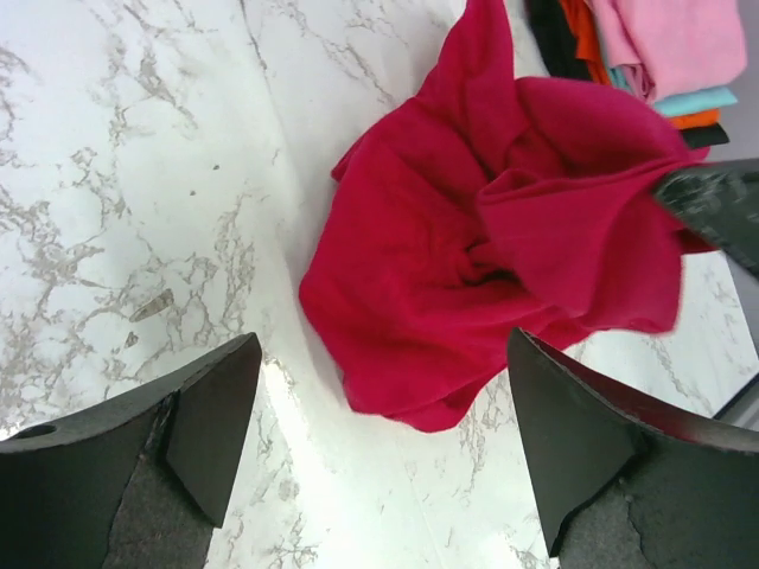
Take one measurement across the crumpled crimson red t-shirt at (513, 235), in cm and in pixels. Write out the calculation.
Physical size ≈ 20.2 cm
Edge pixels: (371, 413), (627, 94)
Apparent size = √((627 - 371)² + (413 - 94)²) = 409 px
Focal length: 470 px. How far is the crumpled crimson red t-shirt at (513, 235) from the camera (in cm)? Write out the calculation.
Distance = focal length × physical size / apparent size = 470 × 20.2 / 409 = 23.2 cm
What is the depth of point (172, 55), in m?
0.284
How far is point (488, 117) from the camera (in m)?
0.242
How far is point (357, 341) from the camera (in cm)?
26.5
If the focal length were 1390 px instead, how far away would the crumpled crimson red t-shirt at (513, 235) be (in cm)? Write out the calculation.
Distance = focal length × physical size / apparent size = 1390 × 20.2 / 409 = 68.7 cm
